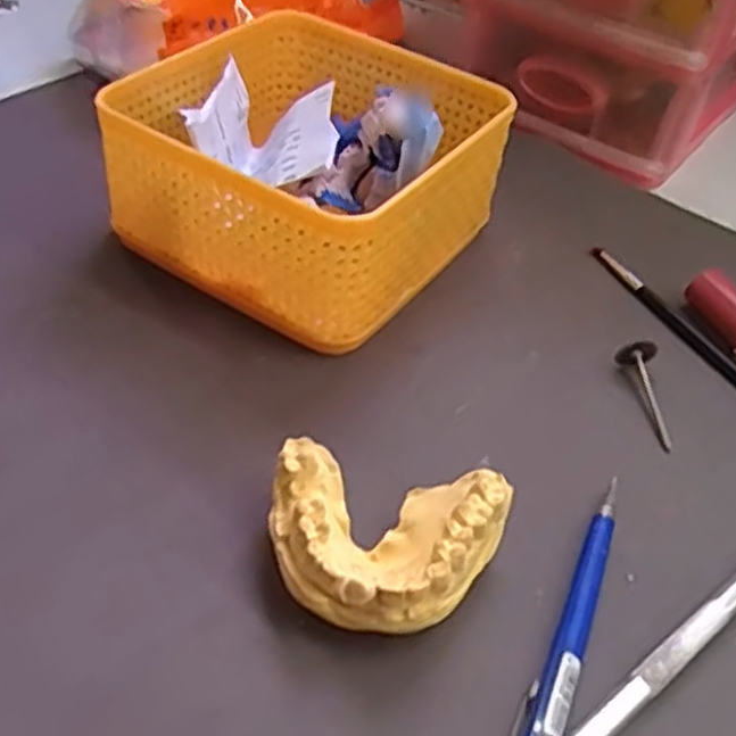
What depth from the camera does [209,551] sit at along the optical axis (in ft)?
0.85

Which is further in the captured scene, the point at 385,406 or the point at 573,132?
the point at 573,132

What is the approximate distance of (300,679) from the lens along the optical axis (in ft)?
0.77

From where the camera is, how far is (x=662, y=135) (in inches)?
17.29

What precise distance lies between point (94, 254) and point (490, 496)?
0.668ft

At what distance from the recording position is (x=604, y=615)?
10.02 inches

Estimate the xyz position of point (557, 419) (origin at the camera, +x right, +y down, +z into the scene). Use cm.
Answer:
(7.0, 1.9, 31.7)

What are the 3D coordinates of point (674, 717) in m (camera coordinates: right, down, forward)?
(0.084, 0.096, 0.240)

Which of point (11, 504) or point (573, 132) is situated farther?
point (573, 132)

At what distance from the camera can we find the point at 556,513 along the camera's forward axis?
0.28m

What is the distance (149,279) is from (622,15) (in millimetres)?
254

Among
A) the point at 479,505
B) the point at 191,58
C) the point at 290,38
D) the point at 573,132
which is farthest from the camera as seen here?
the point at 573,132

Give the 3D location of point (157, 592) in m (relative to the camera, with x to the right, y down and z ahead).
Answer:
(-0.061, 0.065, 0.247)

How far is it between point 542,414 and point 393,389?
0.06 meters

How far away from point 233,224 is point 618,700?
0.20 m

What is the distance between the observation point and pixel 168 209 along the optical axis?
33.4 cm

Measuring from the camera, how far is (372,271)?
1.012 feet

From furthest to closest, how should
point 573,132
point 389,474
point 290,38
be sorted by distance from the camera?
point 573,132 → point 290,38 → point 389,474

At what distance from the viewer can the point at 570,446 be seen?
307 millimetres

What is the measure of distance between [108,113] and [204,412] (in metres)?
0.12

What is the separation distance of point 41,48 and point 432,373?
0.42 metres

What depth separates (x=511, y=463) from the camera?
297mm

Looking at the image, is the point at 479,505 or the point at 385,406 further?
the point at 385,406
